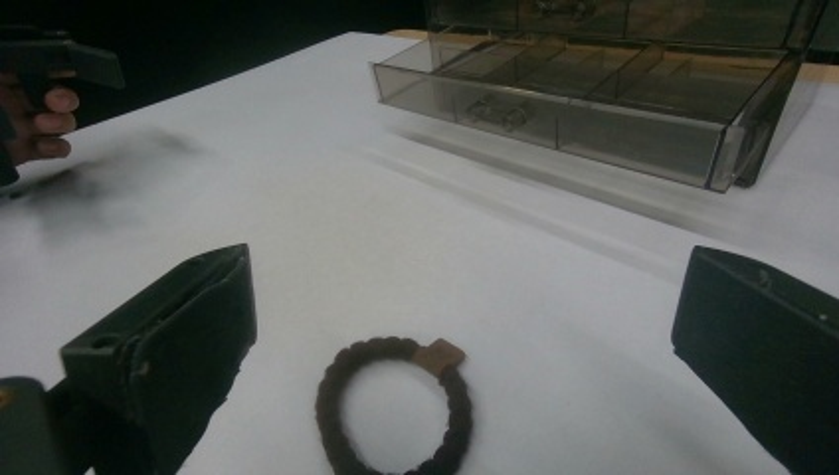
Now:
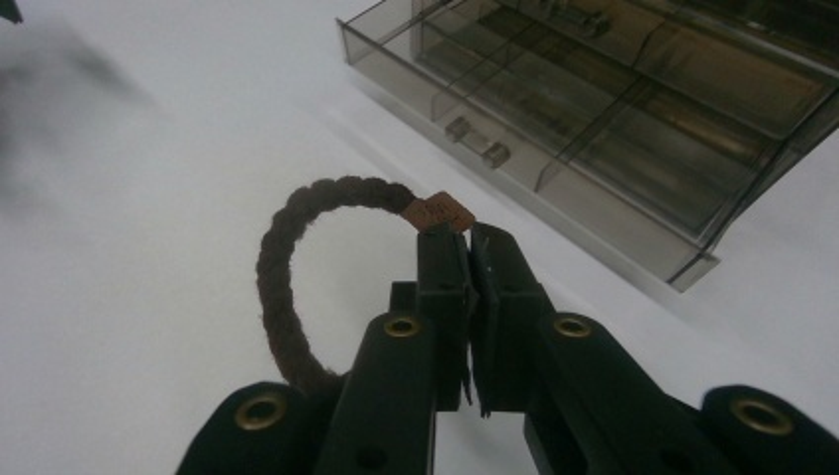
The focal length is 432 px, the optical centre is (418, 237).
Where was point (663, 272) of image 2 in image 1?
[702, 174]
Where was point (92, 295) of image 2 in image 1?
hidden
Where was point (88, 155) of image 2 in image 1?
[164, 201]
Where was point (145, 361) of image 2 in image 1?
hidden
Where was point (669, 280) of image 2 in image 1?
[707, 183]
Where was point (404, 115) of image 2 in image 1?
[434, 143]
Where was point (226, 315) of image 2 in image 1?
[272, 292]
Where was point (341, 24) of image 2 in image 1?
[373, 64]
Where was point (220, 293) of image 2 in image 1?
[268, 277]
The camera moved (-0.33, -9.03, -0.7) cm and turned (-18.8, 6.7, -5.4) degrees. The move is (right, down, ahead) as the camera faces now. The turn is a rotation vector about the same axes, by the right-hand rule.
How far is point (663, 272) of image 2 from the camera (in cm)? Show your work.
In image 1: (702, 174)
Lens distortion: small
Corrected for the turn = (702, 174) rotated by (18.8, -6.7, 5.4) degrees = (668, 54)
Shift in y = 54 - 272 = -218 px
Pixels from centre = 54 - 237 = -183 px
Depth = (focal length · move down - pixels from centre · move ahead) / shift = (432 · (-9.03) - (-183) · (-0.7)) / (-218) = (-3900.96 - 128.1) / (-218) = -4029.06 / (-218) = 18.5 cm
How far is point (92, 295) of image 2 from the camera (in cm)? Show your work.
In image 1: hidden, so can't triangulate
Depth by eye ≈ 22.0 cm
